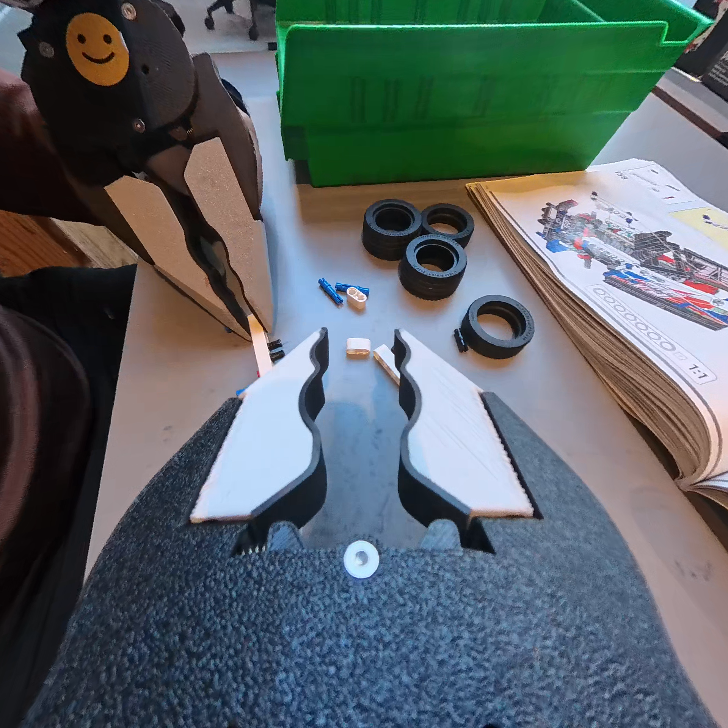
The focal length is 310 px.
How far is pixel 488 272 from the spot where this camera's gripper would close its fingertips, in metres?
0.135

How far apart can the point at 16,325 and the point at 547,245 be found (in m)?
0.414

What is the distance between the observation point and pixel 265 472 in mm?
71

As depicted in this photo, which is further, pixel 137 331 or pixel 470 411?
pixel 137 331

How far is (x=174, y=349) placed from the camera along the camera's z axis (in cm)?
19.2

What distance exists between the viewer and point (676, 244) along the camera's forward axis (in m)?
0.227

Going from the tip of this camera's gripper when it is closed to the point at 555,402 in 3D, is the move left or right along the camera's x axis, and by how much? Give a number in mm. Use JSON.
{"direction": "right", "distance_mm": 116}

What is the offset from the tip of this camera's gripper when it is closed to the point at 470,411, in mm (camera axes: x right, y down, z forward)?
(32, 28, -63)

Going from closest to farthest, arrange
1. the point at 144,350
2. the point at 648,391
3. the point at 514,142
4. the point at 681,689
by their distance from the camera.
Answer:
the point at 681,689
the point at 648,391
the point at 144,350
the point at 514,142

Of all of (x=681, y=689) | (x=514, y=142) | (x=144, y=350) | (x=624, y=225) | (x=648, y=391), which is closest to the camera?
(x=681, y=689)

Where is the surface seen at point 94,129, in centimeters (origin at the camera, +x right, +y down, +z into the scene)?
(-12.6, -11.0, 14.3)

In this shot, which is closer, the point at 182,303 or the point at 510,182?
the point at 182,303

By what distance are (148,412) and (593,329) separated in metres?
0.268

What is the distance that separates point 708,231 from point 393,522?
0.321m

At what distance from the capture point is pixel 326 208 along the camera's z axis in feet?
0.853

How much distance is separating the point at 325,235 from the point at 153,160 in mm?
115

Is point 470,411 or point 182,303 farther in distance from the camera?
point 182,303

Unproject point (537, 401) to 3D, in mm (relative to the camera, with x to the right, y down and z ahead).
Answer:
(104, 22, 184)

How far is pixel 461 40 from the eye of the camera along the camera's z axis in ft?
0.626

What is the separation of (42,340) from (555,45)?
0.448 meters

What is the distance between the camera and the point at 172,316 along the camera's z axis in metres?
0.203

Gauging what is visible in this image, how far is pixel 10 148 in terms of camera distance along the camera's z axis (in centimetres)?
21.1

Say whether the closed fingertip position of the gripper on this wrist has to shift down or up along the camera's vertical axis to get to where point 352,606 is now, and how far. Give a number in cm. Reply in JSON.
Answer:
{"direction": "down", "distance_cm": 5.1}

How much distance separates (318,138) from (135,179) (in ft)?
0.450

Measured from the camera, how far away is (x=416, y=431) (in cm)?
8.2

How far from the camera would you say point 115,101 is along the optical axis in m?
0.141

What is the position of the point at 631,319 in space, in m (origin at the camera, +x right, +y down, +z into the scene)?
(0.158, -0.026, 0.180)
